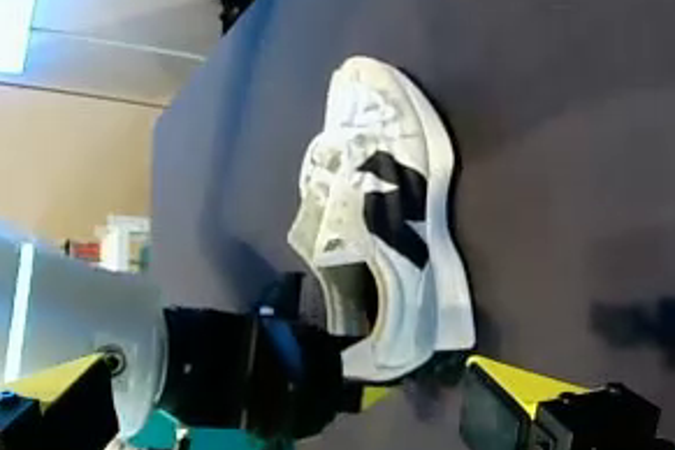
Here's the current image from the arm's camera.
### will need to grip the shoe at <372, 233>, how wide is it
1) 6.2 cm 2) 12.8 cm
2)

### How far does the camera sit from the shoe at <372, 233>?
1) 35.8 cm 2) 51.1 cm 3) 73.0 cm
1)

